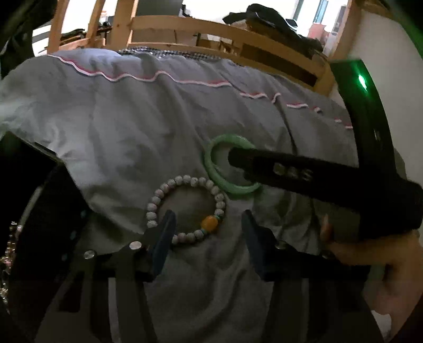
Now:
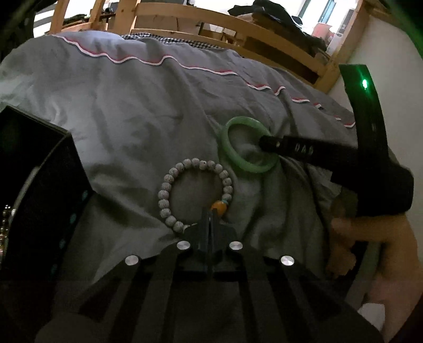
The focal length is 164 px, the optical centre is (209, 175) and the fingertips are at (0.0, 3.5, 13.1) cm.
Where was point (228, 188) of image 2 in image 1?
[219, 204]
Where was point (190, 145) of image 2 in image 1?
[181, 162]
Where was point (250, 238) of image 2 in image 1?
[241, 253]
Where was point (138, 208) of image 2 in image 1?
[131, 225]
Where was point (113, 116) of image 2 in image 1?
[108, 137]
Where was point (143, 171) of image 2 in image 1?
[136, 190]
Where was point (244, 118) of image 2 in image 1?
[228, 136]
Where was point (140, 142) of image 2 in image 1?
[132, 162]
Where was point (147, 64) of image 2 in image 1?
[141, 81]
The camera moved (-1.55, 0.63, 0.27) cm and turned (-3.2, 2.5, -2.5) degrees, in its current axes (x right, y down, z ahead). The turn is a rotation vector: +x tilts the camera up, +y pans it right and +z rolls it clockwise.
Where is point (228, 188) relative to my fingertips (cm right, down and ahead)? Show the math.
Match in image 1: (219, 204)
Lens distortion: small
With the camera's turn undone = (219, 204) rotated by (3.2, -2.5, 2.5) degrees = (211, 195)
Parallax in x = 211 - 228 = -17 px
Pixels from centre = 211 - 209 = 2 px
Depth = (focal length × move right - pixels from centre × move ahead) / parallax = (164 × (-1.55) - 2 × 0.27) / (-17) = (-254.2 - 0.54) / (-17) = -254.74 / (-17) = 15.0 cm
Right of the camera = (x - centre x) × depth / focal length = (228 - 209) × 15.0 / 164 = 1.7 cm
Down from the camera = (y - centre y) × depth / focal length = (188 - 175) × 15.0 / 164 = 1.2 cm
From the fingertips = (right, down, depth) - fingertips = (1.7, 1.2, 15.0) - (0.0, 3.5, 13.1) = (1.7, -2.3, 1.9) cm
If I closed now, would that point be between the fingertips? no
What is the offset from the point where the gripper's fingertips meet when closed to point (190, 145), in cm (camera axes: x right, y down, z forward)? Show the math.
Match in image 1: (181, 162)
Lens distortion: small
With the camera's turn undone = (181, 162) rotated by (3.2, -2.5, 2.5) degrees = (174, 151)
Parallax in x = 174 - 190 = -16 px
Pixels from centre = 174 - 209 = -35 px
Depth = (focal length × move right - pixels from centre × move ahead) / parallax = (164 × (-1.55) - (-35) × 0.27) / (-16) = (-254.2 - (-9.45)) / (-16) = -244.75 / (-16) = 15.3 cm
Right of the camera ≈ -1.9 cm
Down from the camera ≈ -2.9 cm
From the fingertips = (right, down, depth) - fingertips = (-1.9, -2.9, 15.3) - (0.0, 3.5, 13.1) = (-1.9, -6.4, 2.2) cm
If I closed now, would that point be between the fingertips? no
